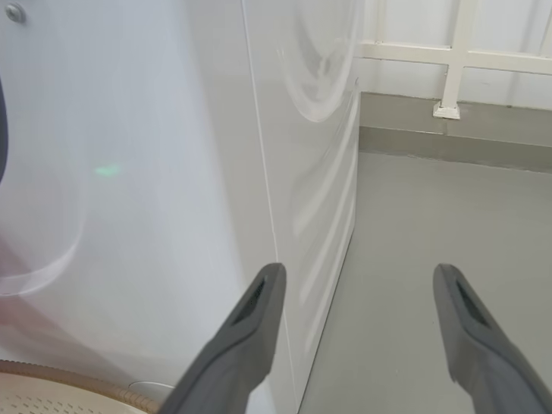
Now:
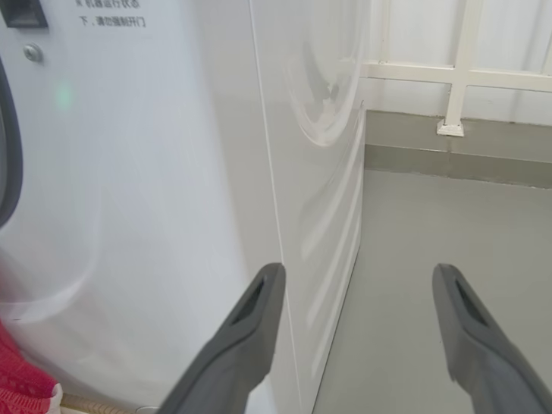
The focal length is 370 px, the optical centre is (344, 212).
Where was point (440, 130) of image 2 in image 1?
[436, 112]
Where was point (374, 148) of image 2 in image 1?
[368, 130]
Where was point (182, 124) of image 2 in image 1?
[168, 86]
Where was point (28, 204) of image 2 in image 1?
[15, 175]
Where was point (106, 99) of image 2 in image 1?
[90, 60]
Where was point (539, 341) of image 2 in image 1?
[530, 321]
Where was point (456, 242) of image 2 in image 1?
[450, 224]
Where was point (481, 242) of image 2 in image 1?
[476, 224]
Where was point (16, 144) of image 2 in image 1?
[0, 112]
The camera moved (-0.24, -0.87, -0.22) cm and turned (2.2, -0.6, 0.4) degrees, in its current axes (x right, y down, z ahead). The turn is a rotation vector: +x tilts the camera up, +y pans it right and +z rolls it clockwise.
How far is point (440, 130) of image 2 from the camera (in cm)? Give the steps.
Match in image 1: (436, 112)
Lens distortion: small
Corrected for the turn = (436, 112) rotated by (-2.2, 0.6, -0.4) degrees = (439, 126)
Parallax in y = 126 - 130 = -4 px, too small to triangulate
Depth by eye ~ 94.2 cm
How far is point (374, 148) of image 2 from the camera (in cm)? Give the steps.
Match in image 1: (368, 130)
Lens distortion: small
Corrected for the turn = (368, 130) rotated by (-2.2, 0.6, -0.4) degrees = (371, 145)
Parallax in x = 371 - 374 = -3 px, too small to triangulate
Depth by eye ~ 89.7 cm
